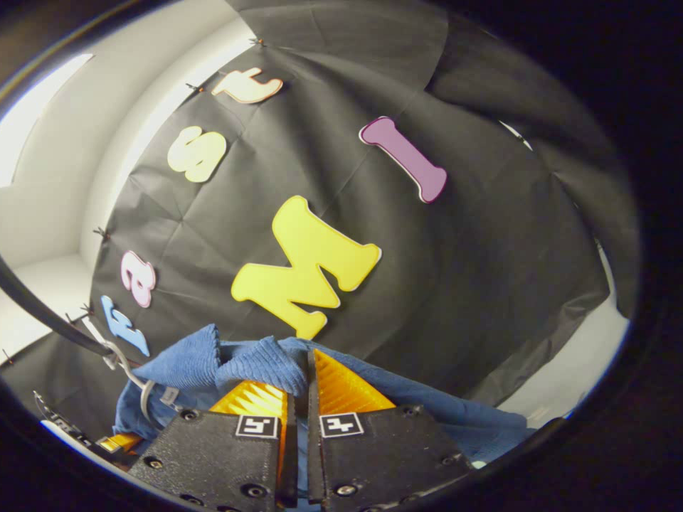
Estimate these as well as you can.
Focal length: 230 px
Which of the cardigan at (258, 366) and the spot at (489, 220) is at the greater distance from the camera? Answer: The spot at (489, 220)
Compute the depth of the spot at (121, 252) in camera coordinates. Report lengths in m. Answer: 0.591 m
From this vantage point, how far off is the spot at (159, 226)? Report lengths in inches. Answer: 23.4 in
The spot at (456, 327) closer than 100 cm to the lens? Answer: Yep
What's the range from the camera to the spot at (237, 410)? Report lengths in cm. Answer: 6.9 cm
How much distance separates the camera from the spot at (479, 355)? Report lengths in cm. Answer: 64.4 cm
